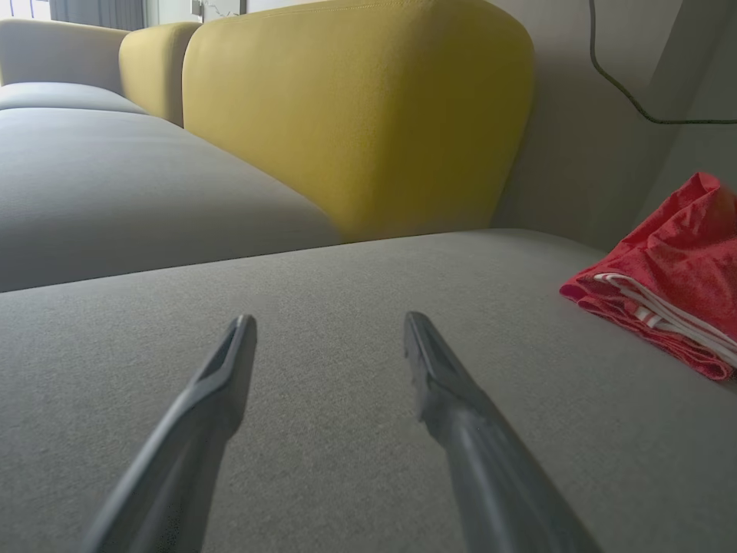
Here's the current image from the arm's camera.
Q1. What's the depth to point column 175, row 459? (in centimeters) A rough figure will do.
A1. 6 cm.

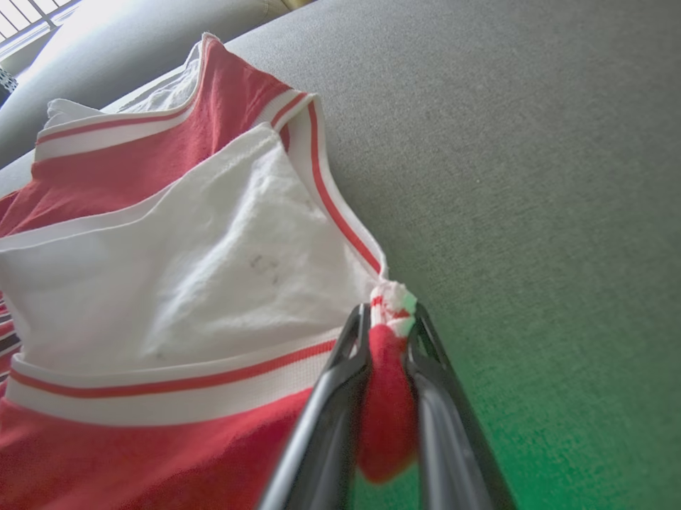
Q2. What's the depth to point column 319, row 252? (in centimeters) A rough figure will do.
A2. 13 cm.

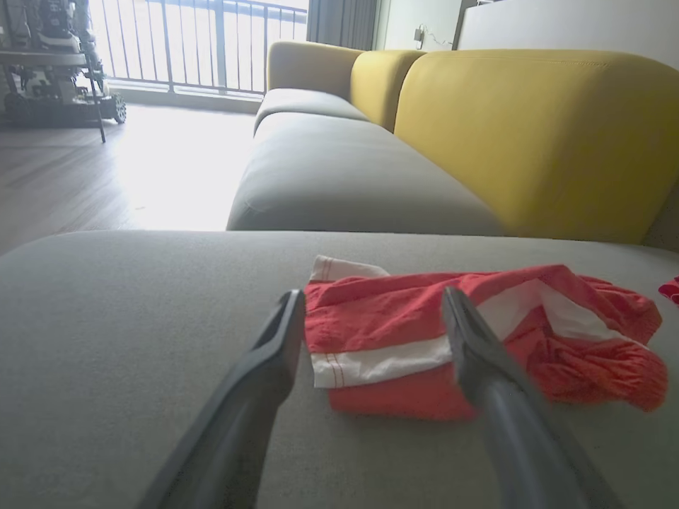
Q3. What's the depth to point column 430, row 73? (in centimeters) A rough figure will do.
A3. 116 cm.

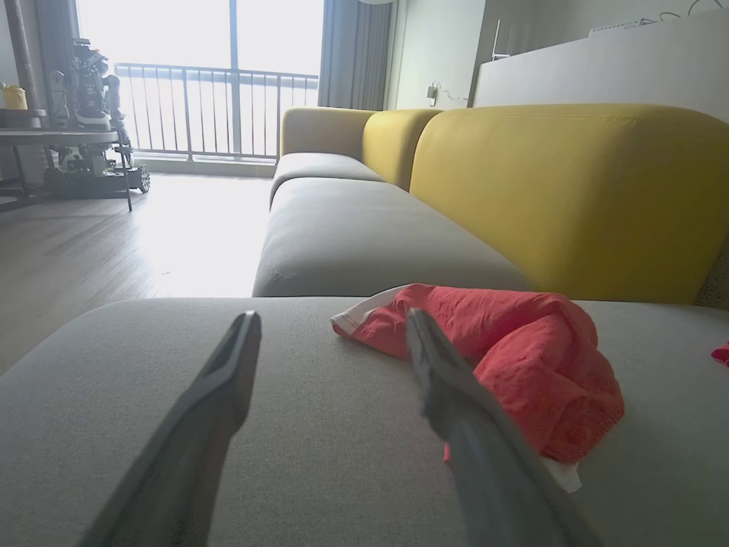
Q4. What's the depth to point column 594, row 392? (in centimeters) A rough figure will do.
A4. 25 cm.

